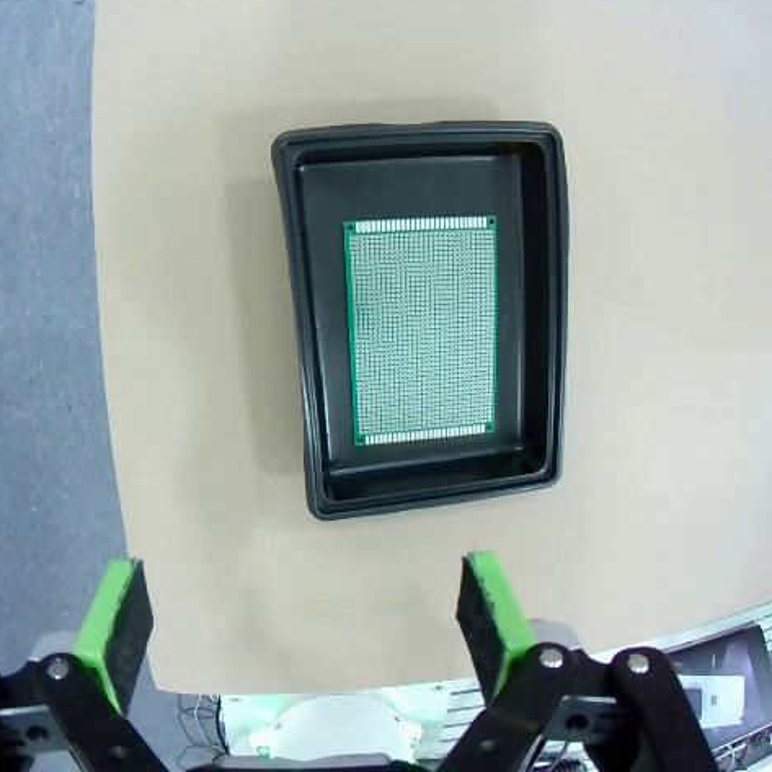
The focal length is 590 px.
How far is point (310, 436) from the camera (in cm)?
28.2
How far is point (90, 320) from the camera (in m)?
1.160
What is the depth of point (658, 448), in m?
0.334
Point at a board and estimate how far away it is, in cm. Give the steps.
Location: (421, 330)
Edge pixels: (420, 217), (427, 439)
Apparent size = √((427 − 420)² + (439 − 217)²) = 222 px
True size ≈ 11.9 cm
Distance from the camera = focal length × true size ÷ apparent size = 590 × 11.9 ÷ 222 = 31.6 cm
